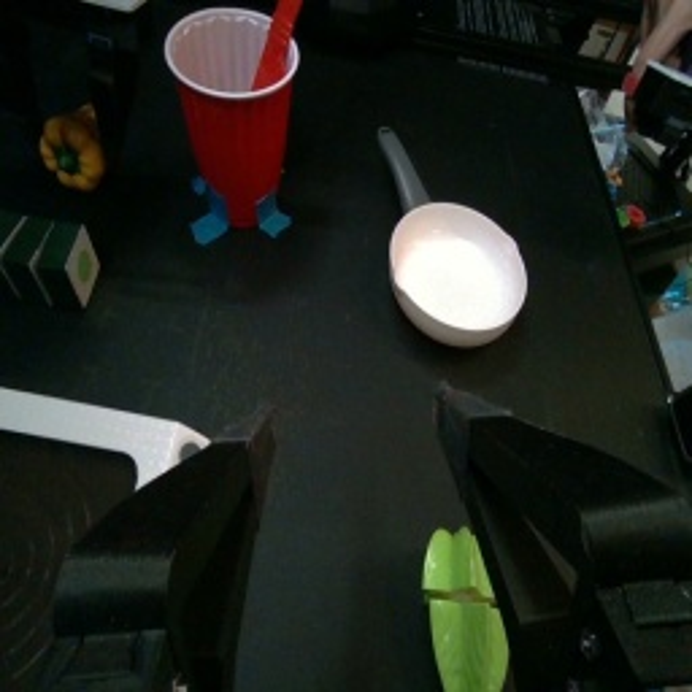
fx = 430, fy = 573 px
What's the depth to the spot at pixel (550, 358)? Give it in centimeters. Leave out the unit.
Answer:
38.6
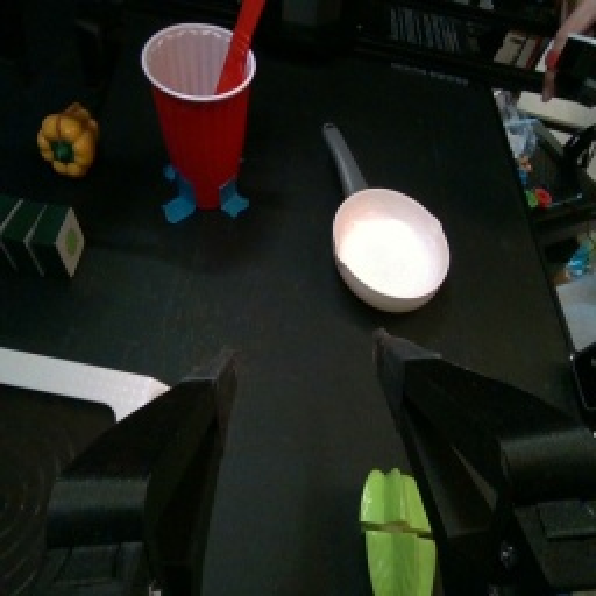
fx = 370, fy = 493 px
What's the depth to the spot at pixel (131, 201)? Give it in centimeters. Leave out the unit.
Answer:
39.2
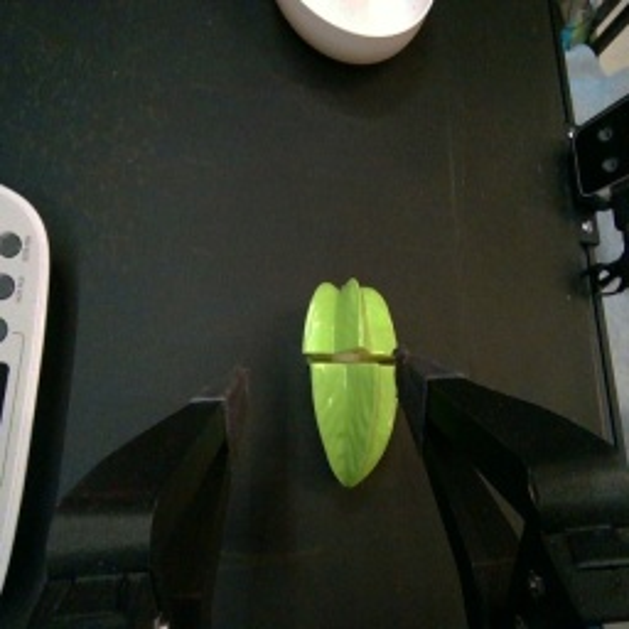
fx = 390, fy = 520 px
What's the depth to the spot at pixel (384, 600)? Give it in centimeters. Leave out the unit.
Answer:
20.5
